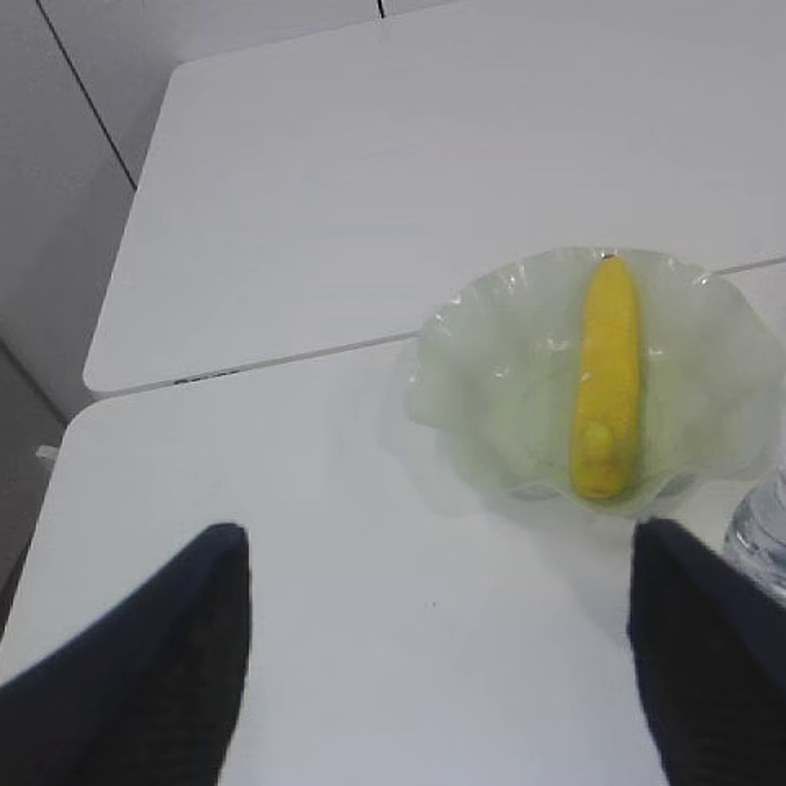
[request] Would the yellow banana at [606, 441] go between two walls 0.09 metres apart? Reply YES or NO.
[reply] YES
